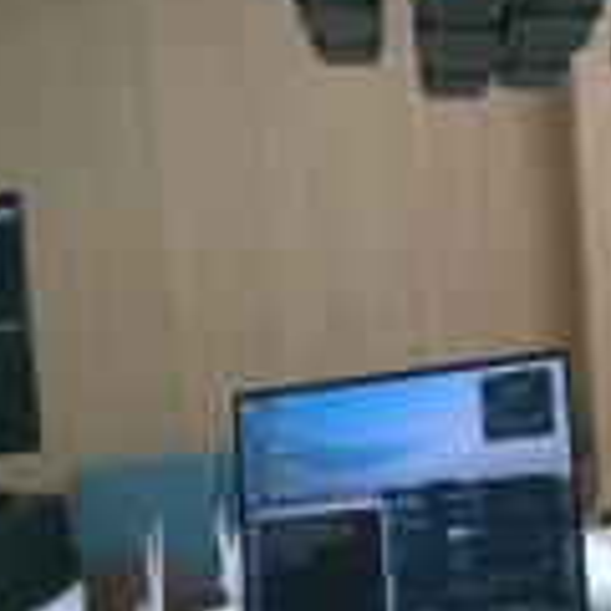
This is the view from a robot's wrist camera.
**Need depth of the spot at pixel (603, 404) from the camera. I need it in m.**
Depth: 2.430 m.

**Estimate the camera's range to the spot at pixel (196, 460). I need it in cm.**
The camera is 263.9 cm from the spot at pixel (196, 460).

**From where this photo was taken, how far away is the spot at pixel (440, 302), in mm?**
Approximately 2670 mm.

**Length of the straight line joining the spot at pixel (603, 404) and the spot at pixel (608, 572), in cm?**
It's about 153.0 cm.

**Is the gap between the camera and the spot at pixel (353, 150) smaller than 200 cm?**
No.

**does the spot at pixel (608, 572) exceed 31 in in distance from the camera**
Yes.

